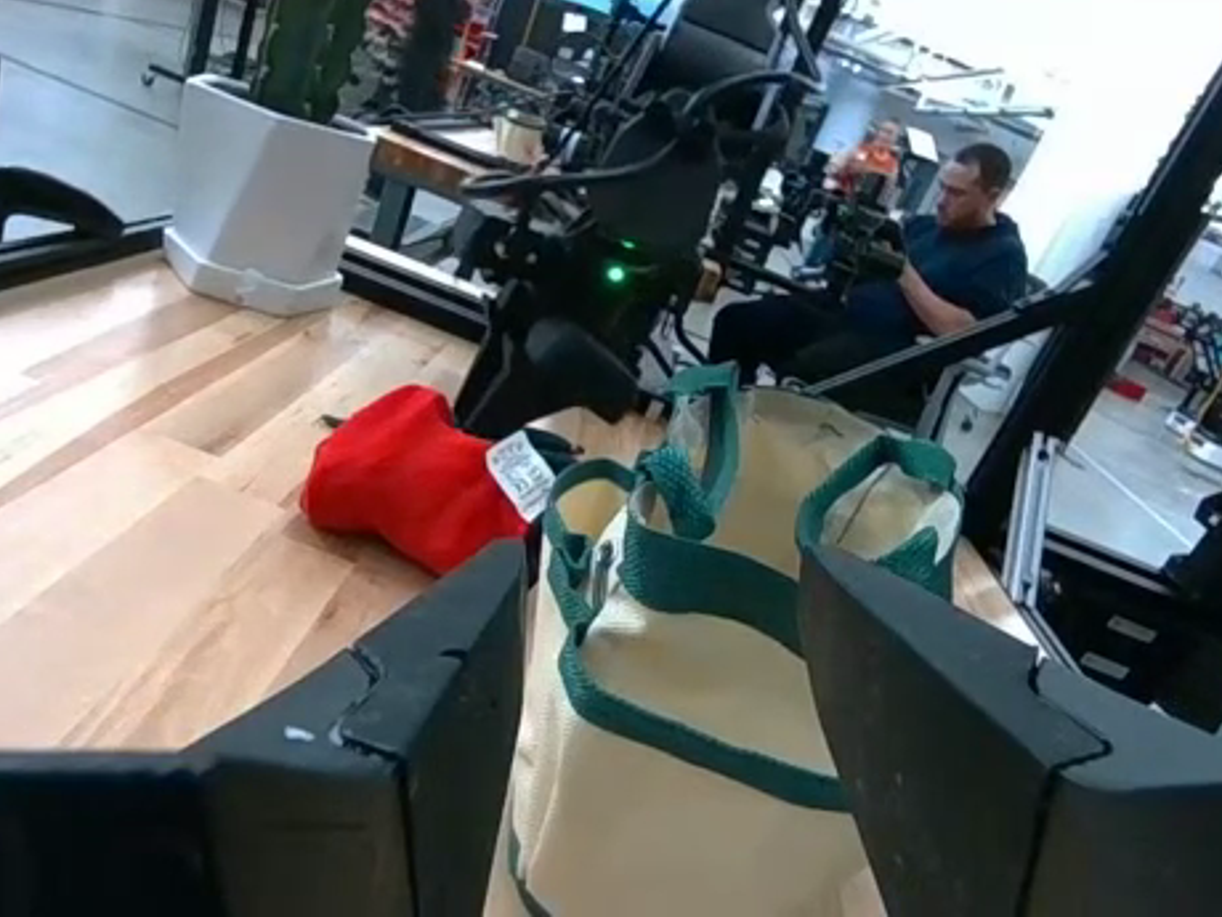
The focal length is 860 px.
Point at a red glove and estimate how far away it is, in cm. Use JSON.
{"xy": [402, 487], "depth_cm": 39.6}
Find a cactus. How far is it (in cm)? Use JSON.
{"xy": [312, 51], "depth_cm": 59.4}
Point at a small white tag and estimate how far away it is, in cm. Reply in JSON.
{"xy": [519, 469], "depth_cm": 39.2}
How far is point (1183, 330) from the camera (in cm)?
368.4
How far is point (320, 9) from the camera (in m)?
0.582
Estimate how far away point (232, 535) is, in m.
0.389
